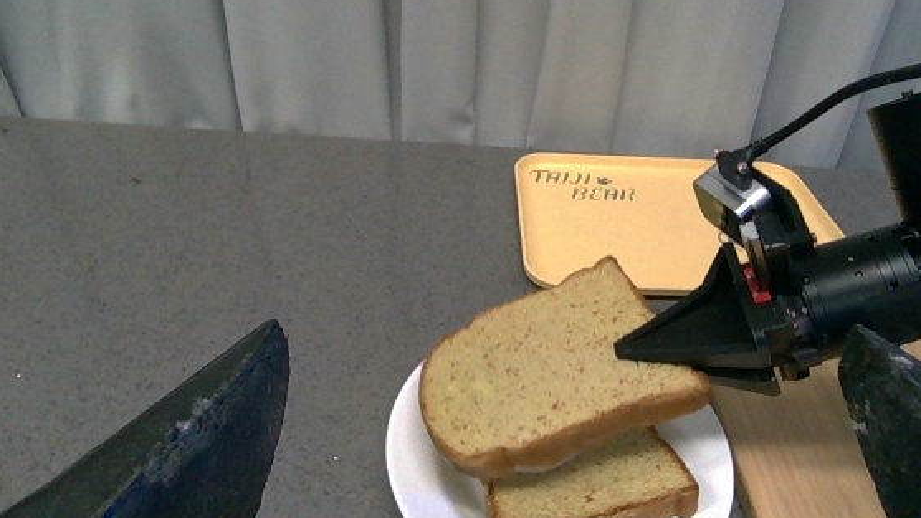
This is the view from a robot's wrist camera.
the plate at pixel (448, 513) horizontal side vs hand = left
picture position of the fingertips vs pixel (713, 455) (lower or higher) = higher
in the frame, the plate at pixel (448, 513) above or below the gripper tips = below
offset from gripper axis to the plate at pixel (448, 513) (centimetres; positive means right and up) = -4, -23
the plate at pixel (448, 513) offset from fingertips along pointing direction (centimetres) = 14
